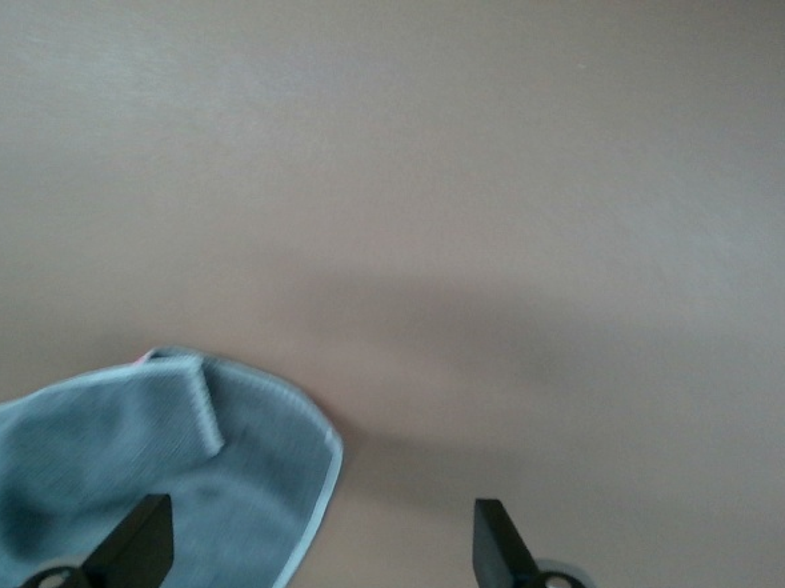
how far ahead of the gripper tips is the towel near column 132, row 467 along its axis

around 9.2 centimeters

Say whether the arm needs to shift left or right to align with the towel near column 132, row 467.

left

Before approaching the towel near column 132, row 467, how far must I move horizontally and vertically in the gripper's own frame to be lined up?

left by 10.3 centimeters / down by 2.4 centimeters

